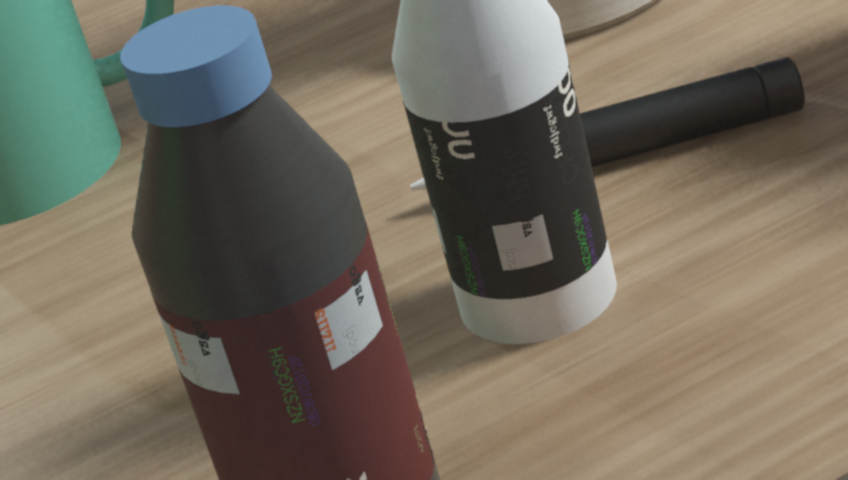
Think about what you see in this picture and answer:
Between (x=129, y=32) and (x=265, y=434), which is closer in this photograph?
(x=265, y=434)

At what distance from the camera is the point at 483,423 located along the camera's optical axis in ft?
1.74

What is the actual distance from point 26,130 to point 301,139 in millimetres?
251

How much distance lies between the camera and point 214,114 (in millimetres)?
430

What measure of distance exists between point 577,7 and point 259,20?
0.14 meters

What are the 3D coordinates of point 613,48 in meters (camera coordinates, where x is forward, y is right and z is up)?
(0.692, 0.064, 0.065)

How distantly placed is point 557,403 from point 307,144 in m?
0.12

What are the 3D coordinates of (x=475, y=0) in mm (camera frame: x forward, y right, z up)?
(511, 13, 60)

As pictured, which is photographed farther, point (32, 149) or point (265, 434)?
point (32, 149)

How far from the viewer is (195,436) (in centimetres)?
55.6

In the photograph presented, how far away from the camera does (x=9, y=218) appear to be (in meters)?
0.69

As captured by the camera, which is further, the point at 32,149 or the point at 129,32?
the point at 129,32

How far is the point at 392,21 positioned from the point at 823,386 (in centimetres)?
28.9

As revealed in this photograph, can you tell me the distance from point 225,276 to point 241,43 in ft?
0.17

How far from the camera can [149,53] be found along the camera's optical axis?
435mm

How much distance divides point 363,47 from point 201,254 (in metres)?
0.31

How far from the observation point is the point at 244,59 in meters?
0.43

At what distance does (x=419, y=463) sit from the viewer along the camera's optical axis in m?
0.48

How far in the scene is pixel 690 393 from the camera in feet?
1.71

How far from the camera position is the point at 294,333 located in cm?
44.8

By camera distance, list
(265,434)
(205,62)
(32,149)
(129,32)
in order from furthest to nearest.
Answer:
(129,32)
(32,149)
(265,434)
(205,62)

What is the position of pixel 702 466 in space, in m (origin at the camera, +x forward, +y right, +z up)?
(0.496, 0.068, -0.055)

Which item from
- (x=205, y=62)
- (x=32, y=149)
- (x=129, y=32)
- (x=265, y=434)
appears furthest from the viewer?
(x=129, y=32)
